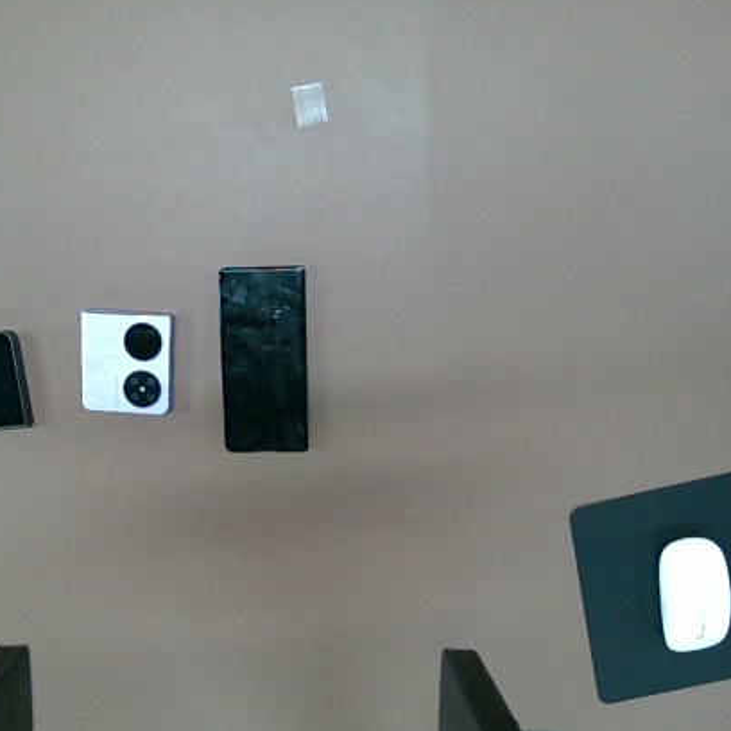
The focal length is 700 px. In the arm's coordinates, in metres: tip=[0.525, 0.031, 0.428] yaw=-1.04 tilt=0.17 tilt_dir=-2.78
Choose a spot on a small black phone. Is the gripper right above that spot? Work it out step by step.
Small black phone: pixel (262, 300)
Where the gripper would land: (283, 348)
Error right in the image ≈ -0.016 m
Error up in the image ≈ 0.040 m
Image right, in the arm's axes = (cos(yaw), sin(yaw)) = (cos(-1.04), sin(-1.04)) = (0.506, -0.862)
Image up, in the arm's axes = (-sin(yaw), cos(yaw)) = (0.862, 0.506)
Move = error right × image right + error up × image up = -0.016 × (0.506, -0.862) + 0.040 × (0.862, 0.506) = (0.026, 0.034) m
Target = tip + move = (0.525, 0.031) + (0.026, 0.034) = (0.551, 0.065) m
Length of the move = √(0.026² + 0.034²) = 0.043 m
Lined up (within 0.02 m)? 0.043 ≥ 0.02, so no
